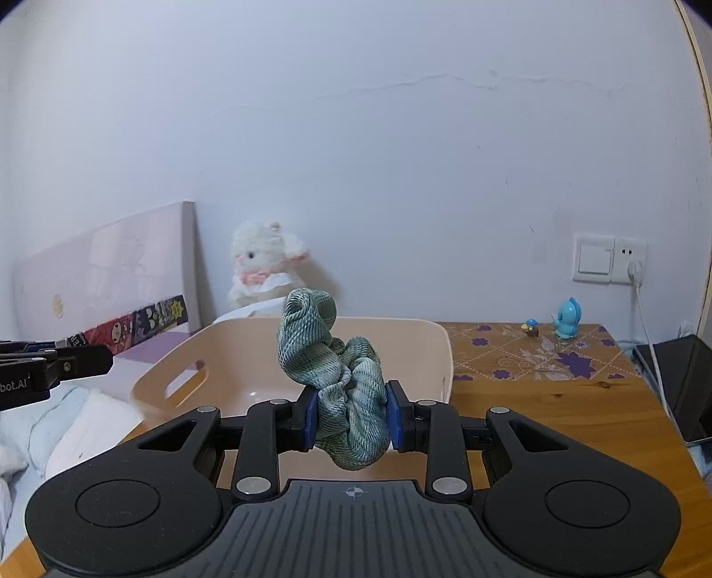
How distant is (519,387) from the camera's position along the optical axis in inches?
16.33

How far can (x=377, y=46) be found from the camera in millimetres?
465

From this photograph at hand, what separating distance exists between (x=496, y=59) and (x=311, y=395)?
627 millimetres

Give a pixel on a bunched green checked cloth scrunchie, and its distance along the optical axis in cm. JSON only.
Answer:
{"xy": [342, 378], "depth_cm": 13.2}

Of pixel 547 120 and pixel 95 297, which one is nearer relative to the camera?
pixel 547 120

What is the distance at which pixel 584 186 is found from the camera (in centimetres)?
46.7

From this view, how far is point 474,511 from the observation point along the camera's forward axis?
5.0cm

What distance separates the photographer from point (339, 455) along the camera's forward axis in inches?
4.88

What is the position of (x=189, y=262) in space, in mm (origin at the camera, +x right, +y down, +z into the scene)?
(-380, -115, 690)

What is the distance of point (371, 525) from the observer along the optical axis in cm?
4.7

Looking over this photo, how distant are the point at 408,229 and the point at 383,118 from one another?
0.212m

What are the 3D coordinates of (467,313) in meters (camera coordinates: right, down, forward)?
(0.219, 0.002, 0.622)

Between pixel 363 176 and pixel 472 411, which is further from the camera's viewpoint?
pixel 363 176

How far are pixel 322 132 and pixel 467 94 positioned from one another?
278 mm

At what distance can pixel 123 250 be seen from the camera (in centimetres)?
72.3

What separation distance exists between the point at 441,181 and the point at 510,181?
125 mm

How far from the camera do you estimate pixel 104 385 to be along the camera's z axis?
34.84 inches

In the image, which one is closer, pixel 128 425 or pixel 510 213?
pixel 510 213
